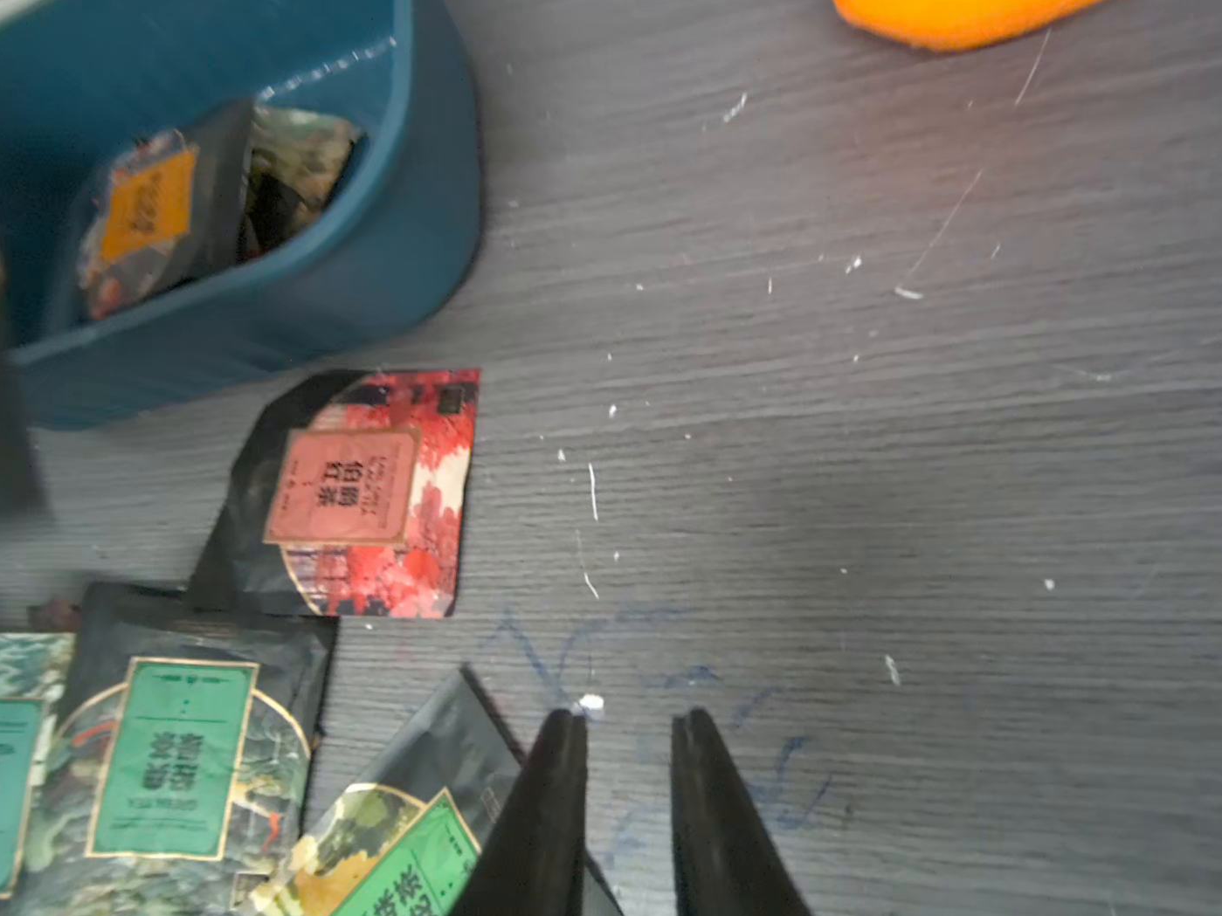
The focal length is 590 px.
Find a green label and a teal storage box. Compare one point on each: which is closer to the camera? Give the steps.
Green label: pixel (165, 795), depth ~ 17.0 cm
Teal storage box: pixel (281, 2), depth ~ 24.3 cm
Depths: 17.0 < 24.3
Closer to the camera: green label
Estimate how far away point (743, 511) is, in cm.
16.9
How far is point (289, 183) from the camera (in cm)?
24.1
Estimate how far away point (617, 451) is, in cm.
18.5
